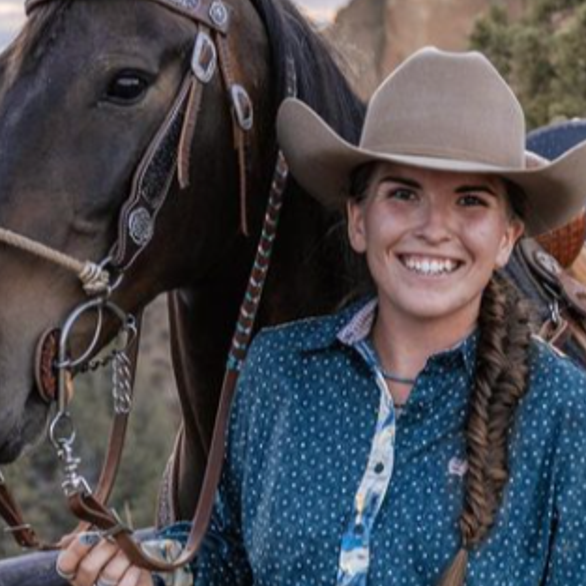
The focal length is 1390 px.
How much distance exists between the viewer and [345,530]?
5.37ft

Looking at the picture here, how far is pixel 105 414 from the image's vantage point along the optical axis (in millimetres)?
19952

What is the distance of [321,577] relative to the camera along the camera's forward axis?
5.37ft

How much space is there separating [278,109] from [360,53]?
388 millimetres

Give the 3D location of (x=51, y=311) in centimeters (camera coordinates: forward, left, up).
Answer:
(179, 31, -2)

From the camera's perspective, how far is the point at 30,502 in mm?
17630

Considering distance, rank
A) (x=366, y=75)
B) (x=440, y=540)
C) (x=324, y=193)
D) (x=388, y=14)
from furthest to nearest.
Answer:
(x=388, y=14)
(x=366, y=75)
(x=324, y=193)
(x=440, y=540)

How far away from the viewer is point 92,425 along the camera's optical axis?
64.2ft

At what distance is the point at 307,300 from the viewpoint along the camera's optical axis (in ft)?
7.20

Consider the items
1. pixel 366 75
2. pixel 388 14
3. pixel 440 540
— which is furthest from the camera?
pixel 388 14

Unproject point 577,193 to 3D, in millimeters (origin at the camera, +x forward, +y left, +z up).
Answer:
(1802, -366, 127)

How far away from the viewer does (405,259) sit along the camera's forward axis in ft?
5.59

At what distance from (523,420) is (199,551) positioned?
1.60ft

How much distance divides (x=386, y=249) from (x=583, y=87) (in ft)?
32.9

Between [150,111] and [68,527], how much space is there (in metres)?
16.3

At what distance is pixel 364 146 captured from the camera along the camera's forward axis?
69.1 inches

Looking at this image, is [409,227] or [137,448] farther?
[137,448]

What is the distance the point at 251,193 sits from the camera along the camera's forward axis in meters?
2.12

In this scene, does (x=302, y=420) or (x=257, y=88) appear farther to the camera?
(x=257, y=88)

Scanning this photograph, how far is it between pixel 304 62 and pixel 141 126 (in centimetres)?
37

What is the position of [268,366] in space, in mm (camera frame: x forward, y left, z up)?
(1802, 32, -95)

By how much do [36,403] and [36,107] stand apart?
38 cm
